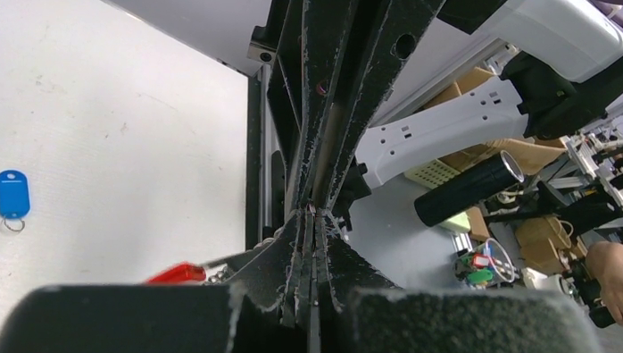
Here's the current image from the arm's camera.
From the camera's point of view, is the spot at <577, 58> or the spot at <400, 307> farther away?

spot at <577, 58>

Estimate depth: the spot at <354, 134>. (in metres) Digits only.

0.155

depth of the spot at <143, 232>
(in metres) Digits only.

0.409

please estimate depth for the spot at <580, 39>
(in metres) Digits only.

0.336

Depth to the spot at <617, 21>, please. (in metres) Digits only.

0.356

